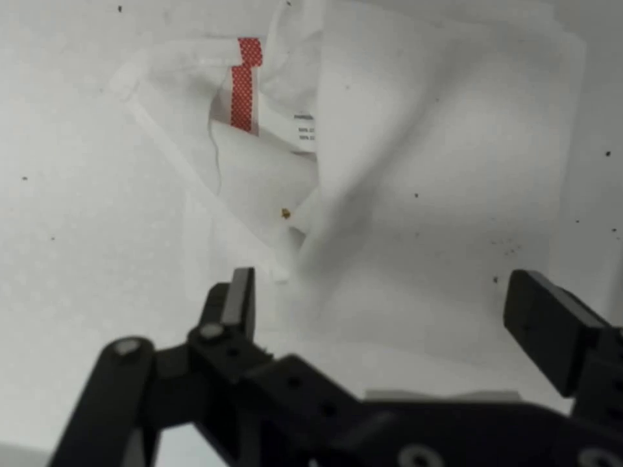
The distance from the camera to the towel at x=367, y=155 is 23.4 centimetres.
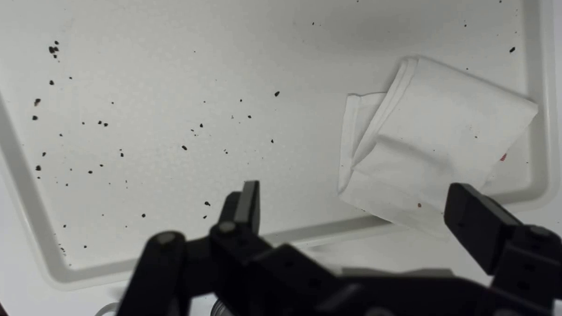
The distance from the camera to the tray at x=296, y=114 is 40.9 centimetres.
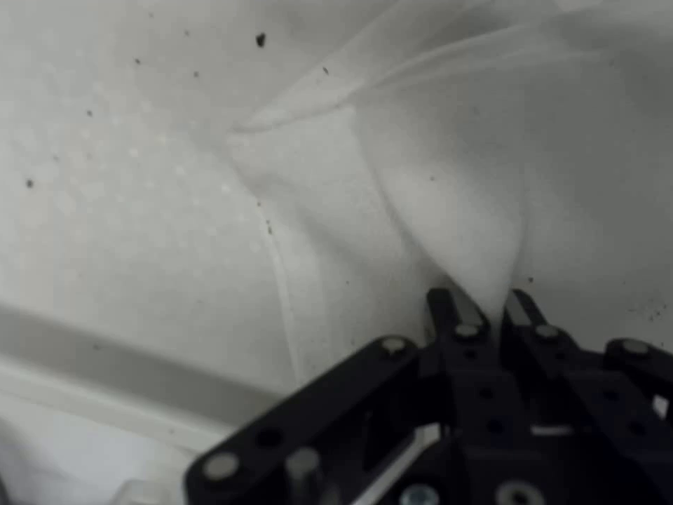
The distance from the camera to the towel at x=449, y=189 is 16.7 centimetres.
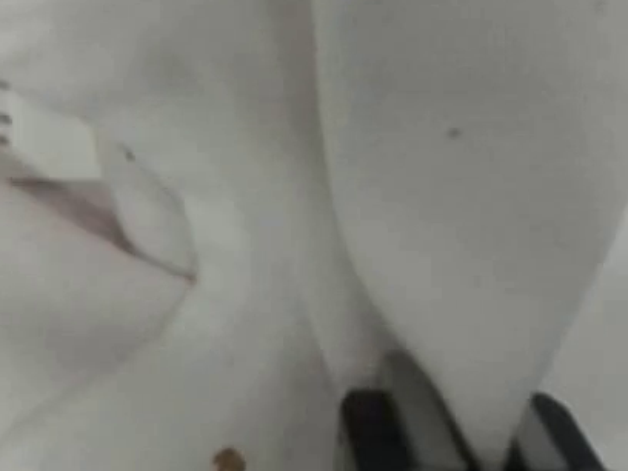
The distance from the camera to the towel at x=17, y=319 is 19.5 centimetres.
